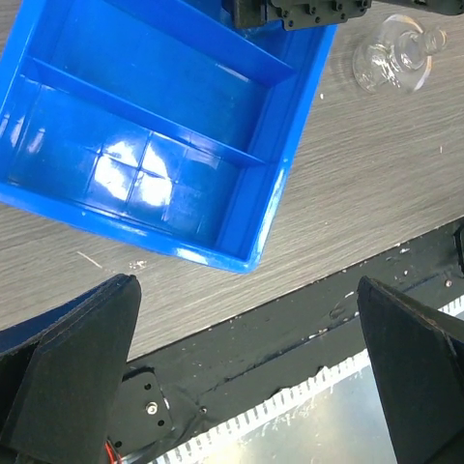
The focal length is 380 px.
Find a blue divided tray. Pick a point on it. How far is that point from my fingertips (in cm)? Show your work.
Where the fingertips would meet: pixel (247, 280), depth ≈ 14.9 cm
Blue divided tray: pixel (140, 123), depth ≈ 31.6 cm
Ahead = object depth − fingertip depth = 31.6 − 14.9 = 16.7 cm
Right of the fingertips ≈ -9.3 cm
Down from the fingertips ≈ -11.1 cm
Total distance = √(ahead² + right² + down²) = √(16.7² + (-9.3)² + (-11.1)²) = 22.1 cm
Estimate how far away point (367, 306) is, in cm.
13.5
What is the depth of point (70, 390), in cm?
9.2
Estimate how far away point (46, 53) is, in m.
0.270
